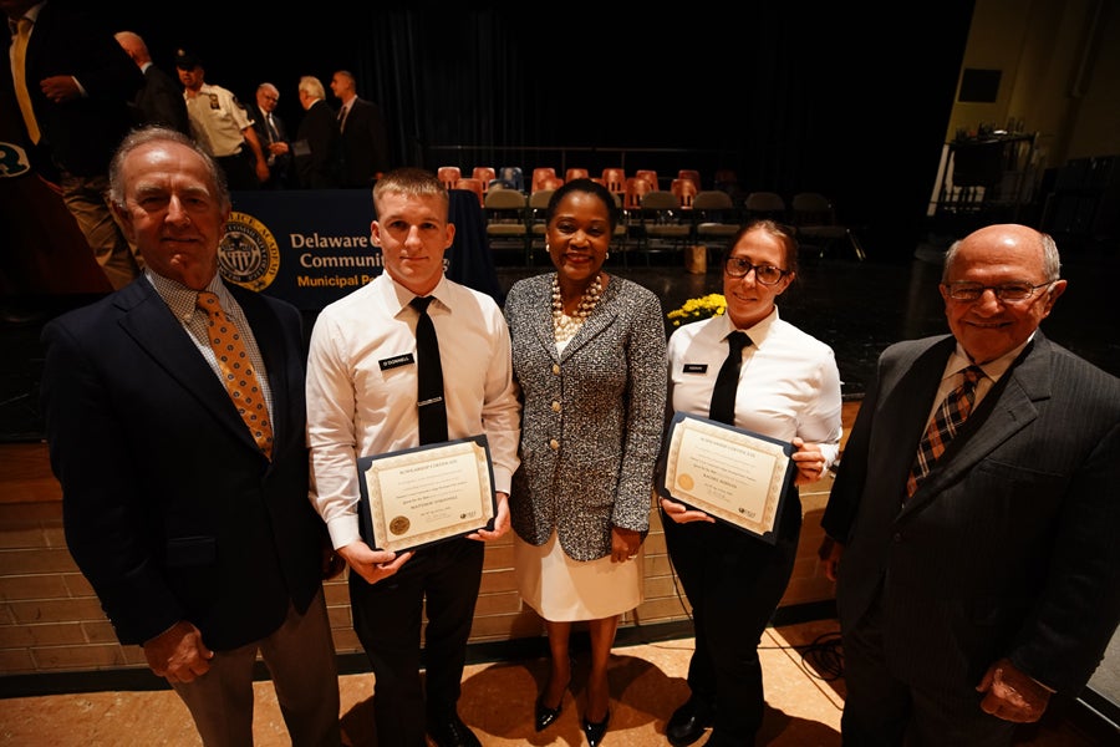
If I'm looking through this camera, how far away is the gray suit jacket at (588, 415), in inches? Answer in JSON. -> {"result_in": 52.3}
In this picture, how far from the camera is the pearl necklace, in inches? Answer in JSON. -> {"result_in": 52.9}
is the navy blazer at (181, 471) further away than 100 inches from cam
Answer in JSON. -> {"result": false}
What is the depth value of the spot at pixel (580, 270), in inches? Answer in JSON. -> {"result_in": 50.5}
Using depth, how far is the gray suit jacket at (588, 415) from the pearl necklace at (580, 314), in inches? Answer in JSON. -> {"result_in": 8.6}
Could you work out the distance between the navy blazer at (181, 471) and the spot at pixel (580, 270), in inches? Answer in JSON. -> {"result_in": 32.0}
